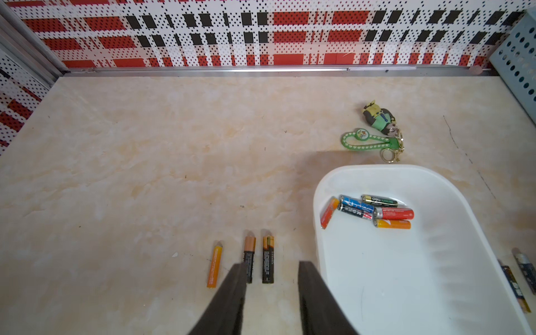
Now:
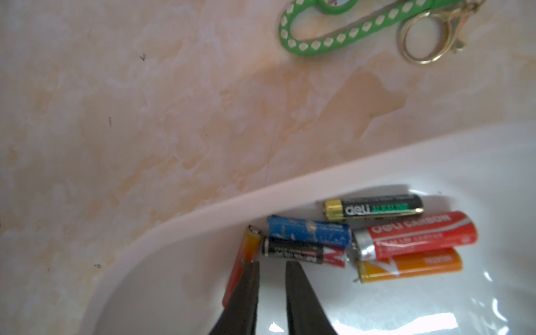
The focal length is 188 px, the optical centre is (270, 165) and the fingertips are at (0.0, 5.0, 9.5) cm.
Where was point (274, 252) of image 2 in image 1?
[344, 209]
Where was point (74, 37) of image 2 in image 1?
[255, 116]
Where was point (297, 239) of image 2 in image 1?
[353, 204]
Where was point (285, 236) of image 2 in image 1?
[349, 202]
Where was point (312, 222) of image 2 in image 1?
[360, 200]
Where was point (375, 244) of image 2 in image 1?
[382, 212]
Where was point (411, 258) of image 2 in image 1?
[395, 220]
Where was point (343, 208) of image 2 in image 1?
[371, 198]
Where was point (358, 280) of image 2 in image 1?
[376, 226]
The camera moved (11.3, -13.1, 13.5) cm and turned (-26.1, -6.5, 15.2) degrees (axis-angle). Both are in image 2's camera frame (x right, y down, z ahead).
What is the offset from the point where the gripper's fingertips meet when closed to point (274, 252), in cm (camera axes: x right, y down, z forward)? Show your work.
Match in image 1: (344, 209)
Lens distortion: small
Without the rotation = (344, 209) rotated by (26.1, 6.5, -15.2) degrees = (370, 97)
Parallax in y = 97 - 252 = -155 px
Pixels from centre = 97 - 165 = -68 px
Depth = (focal length × move down - pixels from centre × move ahead) / parallax = (188 × (-13.1) - (-68) × 13.5) / (-155) = (-2462.8 - (-918)) / (-155) = -1544.8 / (-155) = 10.0 cm
Right of the camera ≈ 0.2 cm
Down from the camera ≈ 4.3 cm
From the fingertips = (right, down, depth) - fingertips = (0.2, 4.3, 10.0) - (0.0, 5.0, 9.5) = (0.2, -0.7, 0.5) cm
Between the fingers? maybe
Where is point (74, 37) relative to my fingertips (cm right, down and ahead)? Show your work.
Match in image 1: (255, 116)
Lens distortion: small
Without the rotation = (255, 116) rotated by (26.1, 6.5, -15.2) degrees = (246, 10)
Parallax in x = 246 - 74 = 172 px
Pixels from centre = 246 - 270 = -24 px
Depth = (focal length × move right - pixels from centre × move ahead) / parallax = (188 × 11.3 - (-24) × 13.5) / 172 = (2124.4 - (-324)) / 172 = 2448.4 / 172 = 14.2 cm
Right of the camera ≈ -14.8 cm
Down from the camera ≈ -9.1 cm
From the fingertips = (right, down, depth) - fingertips = (-14.8, -9.1, 14.2) - (0.0, 5.0, 9.5) = (-14.8, -14.1, 4.7) cm
Between the fingers? no
